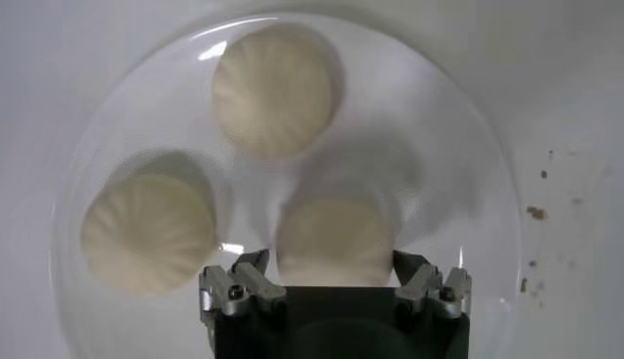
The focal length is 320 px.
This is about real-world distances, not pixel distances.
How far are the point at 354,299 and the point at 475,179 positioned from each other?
13.2cm

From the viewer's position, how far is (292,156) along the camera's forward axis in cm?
23.1

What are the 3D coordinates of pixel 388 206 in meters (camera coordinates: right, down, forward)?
(0.053, 0.019, 0.234)

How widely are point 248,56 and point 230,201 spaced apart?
103 mm

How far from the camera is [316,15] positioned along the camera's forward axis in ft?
0.729

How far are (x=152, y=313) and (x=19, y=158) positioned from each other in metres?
0.151

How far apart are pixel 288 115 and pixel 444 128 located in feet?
0.352

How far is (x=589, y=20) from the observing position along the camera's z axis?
23.4 centimetres

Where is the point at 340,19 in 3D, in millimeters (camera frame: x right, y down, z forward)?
(18, -113, 224)

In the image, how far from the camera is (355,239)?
232 millimetres

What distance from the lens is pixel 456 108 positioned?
212 mm

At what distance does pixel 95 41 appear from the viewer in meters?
0.232

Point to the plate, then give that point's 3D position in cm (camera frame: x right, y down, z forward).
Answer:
(468,147), at (10.5, -2.3, 21.8)

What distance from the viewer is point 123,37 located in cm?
23.2

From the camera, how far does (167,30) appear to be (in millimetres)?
233
